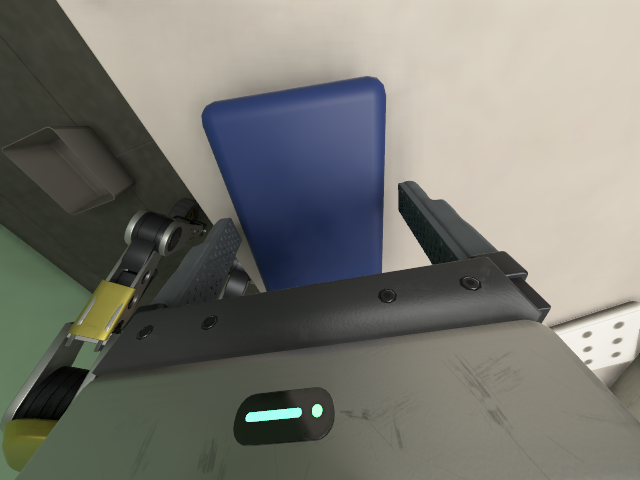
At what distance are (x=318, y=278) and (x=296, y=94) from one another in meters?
0.122

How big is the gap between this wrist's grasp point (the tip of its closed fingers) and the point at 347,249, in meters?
0.035

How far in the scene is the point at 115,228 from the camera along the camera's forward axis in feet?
3.534

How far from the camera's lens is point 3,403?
36.44 inches

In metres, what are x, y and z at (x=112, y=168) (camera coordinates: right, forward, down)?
(-0.795, 0.860, -0.274)

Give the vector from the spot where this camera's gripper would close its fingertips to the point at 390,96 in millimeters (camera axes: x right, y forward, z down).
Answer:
(52, 0, -79)

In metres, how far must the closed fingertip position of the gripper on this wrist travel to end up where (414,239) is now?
0.118

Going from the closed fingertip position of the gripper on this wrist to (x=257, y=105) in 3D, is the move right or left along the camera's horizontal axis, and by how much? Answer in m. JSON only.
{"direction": "left", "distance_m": 0.027}

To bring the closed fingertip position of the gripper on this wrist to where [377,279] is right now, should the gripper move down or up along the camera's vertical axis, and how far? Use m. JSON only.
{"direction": "down", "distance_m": 0.029}

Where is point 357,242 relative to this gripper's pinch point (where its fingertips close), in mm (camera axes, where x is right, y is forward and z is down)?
(30, 6, 20)

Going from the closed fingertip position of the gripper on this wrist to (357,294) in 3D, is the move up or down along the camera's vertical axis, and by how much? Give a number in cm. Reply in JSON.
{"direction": "down", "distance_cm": 3.3}

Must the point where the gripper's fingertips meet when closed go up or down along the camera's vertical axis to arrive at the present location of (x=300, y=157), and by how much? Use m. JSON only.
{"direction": "up", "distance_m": 0.028}

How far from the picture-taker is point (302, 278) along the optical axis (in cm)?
17.6

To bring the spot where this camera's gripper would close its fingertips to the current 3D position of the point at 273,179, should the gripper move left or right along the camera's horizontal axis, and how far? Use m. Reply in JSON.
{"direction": "left", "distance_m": 0.023}

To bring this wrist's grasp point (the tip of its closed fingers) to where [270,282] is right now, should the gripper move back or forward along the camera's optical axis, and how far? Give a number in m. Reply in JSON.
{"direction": "forward", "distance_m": 0.027}

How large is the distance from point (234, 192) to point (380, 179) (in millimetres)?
89

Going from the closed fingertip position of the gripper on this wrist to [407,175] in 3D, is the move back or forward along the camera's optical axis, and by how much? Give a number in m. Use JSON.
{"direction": "forward", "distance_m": 0.031}

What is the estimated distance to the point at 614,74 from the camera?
147mm

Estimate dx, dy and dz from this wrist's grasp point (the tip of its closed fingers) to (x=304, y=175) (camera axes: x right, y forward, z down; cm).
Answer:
(-0.5, -2.1, -2.0)

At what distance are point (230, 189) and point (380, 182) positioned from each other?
0.091m
